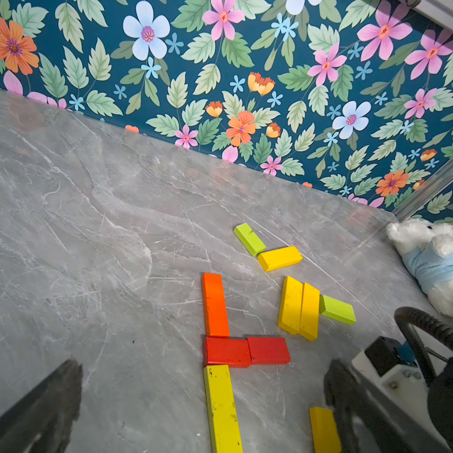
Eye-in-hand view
> By how much should the gripper move forward to bring its tips level with the long yellow block at pixel column 218, row 379?
126mm
> tool tip to the lime green bar at pixel column 248, row 236, distance please
384mm
> What lateral offset separates the orange bar at pixel column 212, row 291 from the gripper's fingertips?
5mm right
